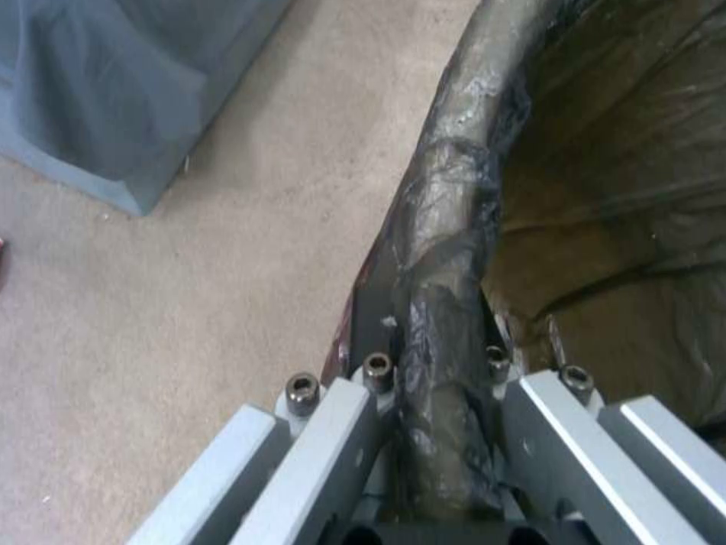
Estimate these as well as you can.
Prompt: The surface at <364, 157> or the surface at <16, 399>: which one is farther away from the camera?
Response: That's the surface at <364, 157>.

Prompt: The surface at <435, 54> and the surface at <53, 400>: which is further from the camera?
Response: I'd go with the surface at <435, 54>.

Prompt: Please estimate how far the surface at <364, 157> lies from the surface at <95, 131>. (in cm)
Response: They're about 37.9 cm apart.

Prompt: How far away does the surface at <95, 131> sit from the point where this was shot (cm)?
Response: Depth: 41.4 cm.

